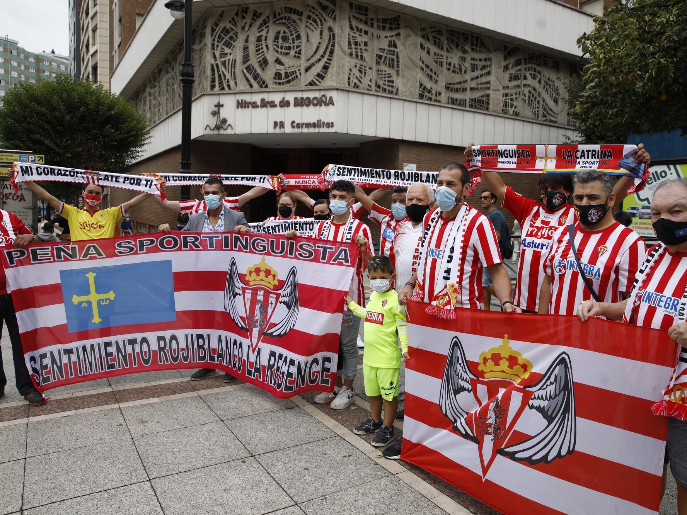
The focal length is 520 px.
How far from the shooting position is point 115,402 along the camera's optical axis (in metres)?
4.82

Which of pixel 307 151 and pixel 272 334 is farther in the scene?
pixel 307 151

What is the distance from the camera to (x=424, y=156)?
19.8 m

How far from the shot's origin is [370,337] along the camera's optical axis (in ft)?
13.4

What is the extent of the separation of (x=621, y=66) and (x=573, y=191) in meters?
5.13

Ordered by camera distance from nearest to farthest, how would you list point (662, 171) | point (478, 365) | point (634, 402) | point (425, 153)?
point (634, 402), point (478, 365), point (662, 171), point (425, 153)

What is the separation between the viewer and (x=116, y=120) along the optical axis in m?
21.5

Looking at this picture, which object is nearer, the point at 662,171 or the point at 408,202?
the point at 408,202

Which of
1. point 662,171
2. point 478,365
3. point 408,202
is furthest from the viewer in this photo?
point 662,171

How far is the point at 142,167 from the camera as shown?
3210 cm

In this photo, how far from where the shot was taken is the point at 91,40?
151 ft

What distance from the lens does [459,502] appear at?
128 inches

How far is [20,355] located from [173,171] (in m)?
18.9

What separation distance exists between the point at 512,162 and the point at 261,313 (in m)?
2.70

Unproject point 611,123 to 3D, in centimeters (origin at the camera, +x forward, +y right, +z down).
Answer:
(989, 513, -258)

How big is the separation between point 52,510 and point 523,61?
76.1 feet

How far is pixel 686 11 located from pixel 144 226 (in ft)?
98.4

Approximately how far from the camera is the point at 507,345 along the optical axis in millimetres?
3117

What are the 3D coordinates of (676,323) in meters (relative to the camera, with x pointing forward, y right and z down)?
(2.45, 1.58, 0.32)

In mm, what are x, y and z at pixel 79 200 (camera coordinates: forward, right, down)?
(27444, -14034, -3039)

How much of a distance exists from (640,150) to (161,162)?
25194 mm

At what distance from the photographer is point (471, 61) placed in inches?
805

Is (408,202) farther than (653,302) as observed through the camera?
Yes
